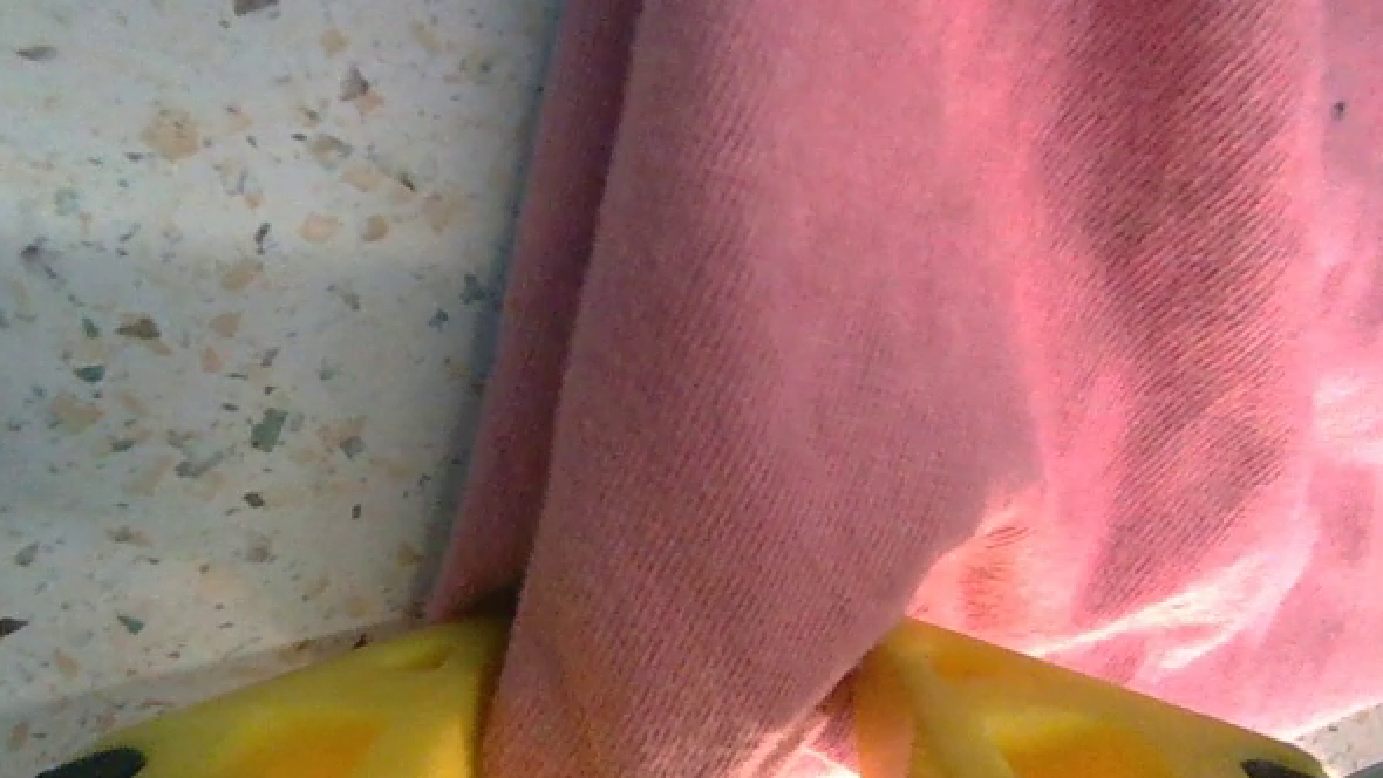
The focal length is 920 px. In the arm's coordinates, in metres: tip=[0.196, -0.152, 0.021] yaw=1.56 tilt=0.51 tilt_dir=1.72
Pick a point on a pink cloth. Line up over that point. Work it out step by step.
Pink cloth: pixel (969, 261)
Going straight down, the gripper lands at: (687, 664)
Gap right in the picture ≈ 0.032 m
Gap up in the picture ≈ 0.039 m
Picture right, in the arm's axes = (cos(yaw), sin(yaw)) = (cos(1.56), sin(1.56)) = (0.011, 1.000)
Picture up, in the arm's axes = (-sin(yaw), cos(yaw)) = (-1.000, 0.011)
Move = gap right × picture right + gap up × picture up = 0.032 × (0.011, 1.000) + 0.039 × (-1.000, 0.011) = (-0.039, 0.032) m
Target = tip + move = (0.196, -0.152) + (-0.039, 0.032) = (0.157, -0.120) m
Length of the move = √((-0.039)² + 0.032²) = 0.050 m
Lined up already (within 0.02 m)? 0.050 ≥ 0.02, so no
